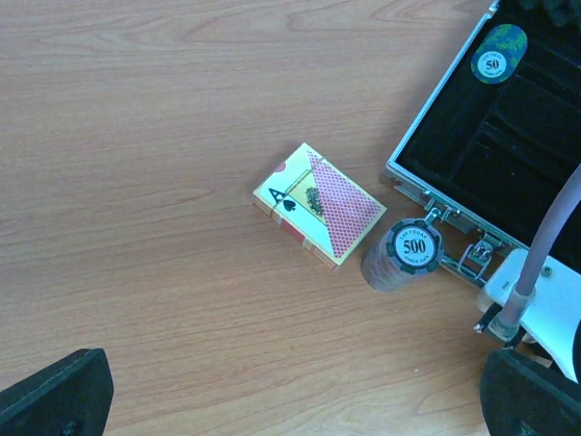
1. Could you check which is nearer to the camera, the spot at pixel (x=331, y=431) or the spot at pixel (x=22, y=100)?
the spot at pixel (x=331, y=431)
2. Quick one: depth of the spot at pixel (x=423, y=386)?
31 centimeters
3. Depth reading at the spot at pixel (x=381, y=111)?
39 centimeters
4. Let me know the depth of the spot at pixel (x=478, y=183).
35 centimeters
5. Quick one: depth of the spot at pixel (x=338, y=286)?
33 centimeters
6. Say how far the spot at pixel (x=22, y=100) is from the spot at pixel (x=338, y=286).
33 centimeters
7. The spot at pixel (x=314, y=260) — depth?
33 centimeters
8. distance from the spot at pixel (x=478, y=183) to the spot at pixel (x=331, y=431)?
24 centimeters
